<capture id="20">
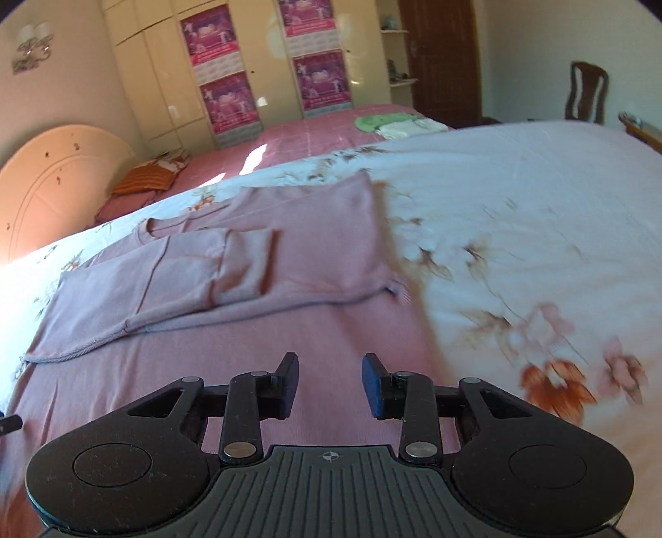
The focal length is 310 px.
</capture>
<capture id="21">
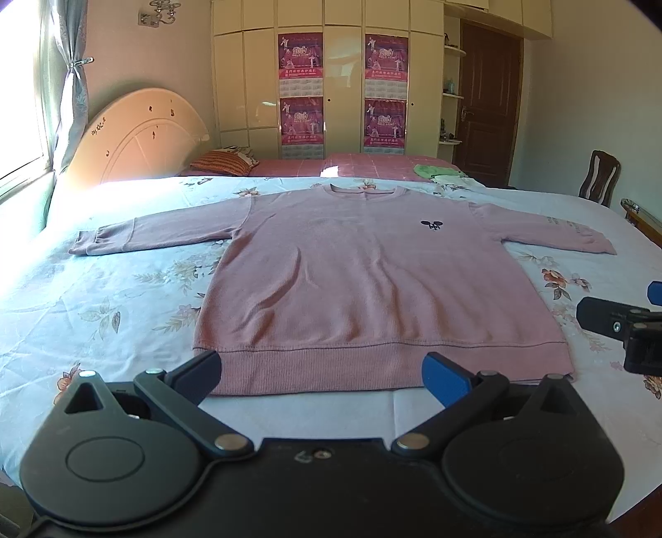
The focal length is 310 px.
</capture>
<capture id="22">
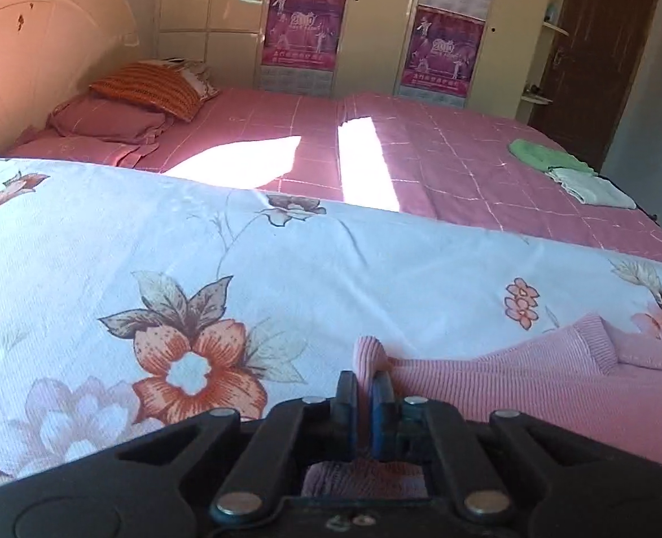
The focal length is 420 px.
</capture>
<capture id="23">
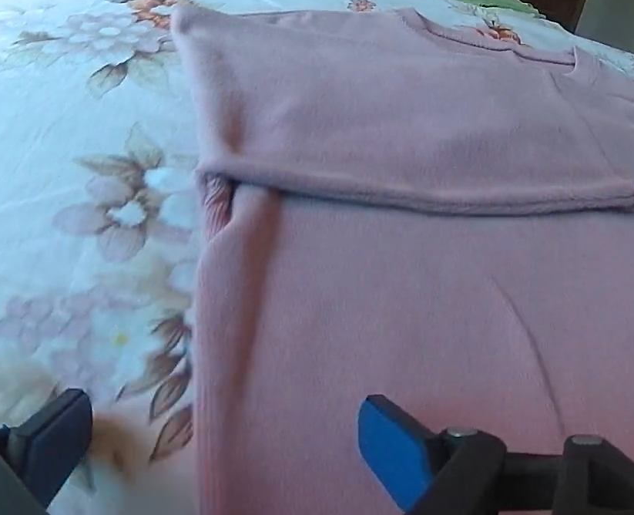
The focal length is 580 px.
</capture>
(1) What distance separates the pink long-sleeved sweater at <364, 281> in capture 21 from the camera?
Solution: Approximately 424 millimetres
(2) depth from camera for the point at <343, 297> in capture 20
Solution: Approximately 242 millimetres
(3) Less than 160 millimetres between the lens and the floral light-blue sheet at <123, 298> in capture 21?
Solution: No
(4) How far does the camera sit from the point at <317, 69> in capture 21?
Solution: Approximately 2231 millimetres
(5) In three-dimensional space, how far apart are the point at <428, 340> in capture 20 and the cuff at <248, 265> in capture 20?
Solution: Approximately 180 millimetres
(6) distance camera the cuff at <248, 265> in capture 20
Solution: Approximately 291 millimetres
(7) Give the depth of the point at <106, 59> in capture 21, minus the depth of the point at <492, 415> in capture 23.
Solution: 730 millimetres
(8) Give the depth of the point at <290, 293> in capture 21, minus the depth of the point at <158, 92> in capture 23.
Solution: 121 millimetres
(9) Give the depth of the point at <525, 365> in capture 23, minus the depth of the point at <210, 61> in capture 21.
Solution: -1891 millimetres
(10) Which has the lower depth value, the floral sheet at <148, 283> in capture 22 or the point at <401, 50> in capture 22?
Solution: The floral sheet at <148, 283> in capture 22
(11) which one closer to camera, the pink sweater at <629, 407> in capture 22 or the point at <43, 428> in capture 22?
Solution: The point at <43, 428> in capture 22
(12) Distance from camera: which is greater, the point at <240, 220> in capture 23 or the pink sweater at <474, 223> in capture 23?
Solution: The pink sweater at <474, 223> in capture 23
